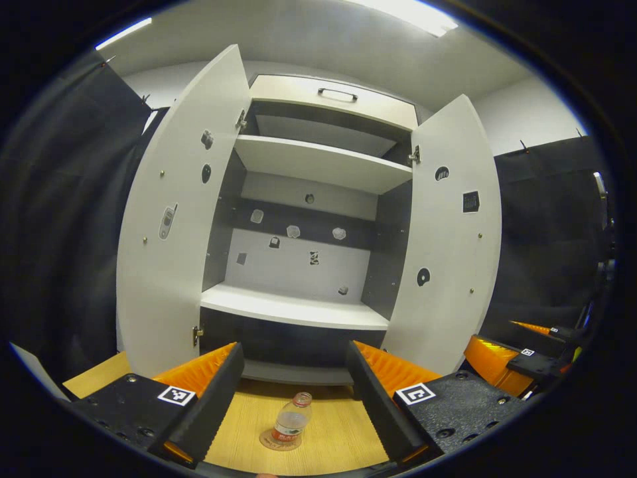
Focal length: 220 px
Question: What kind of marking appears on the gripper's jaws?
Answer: Each jaw bears a square black-and-white fiducial-style marker.

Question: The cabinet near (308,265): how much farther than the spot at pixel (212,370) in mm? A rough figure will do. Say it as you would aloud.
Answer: Six hundred thirty-three millimetres.

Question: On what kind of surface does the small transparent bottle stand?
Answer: The bottle stands on a light, wood-coloured surface in front of the cabinet.

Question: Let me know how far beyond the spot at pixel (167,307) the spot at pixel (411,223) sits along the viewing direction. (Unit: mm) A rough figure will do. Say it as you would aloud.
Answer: Two hundred forty-four millimetres.

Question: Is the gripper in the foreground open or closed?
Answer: It is open.

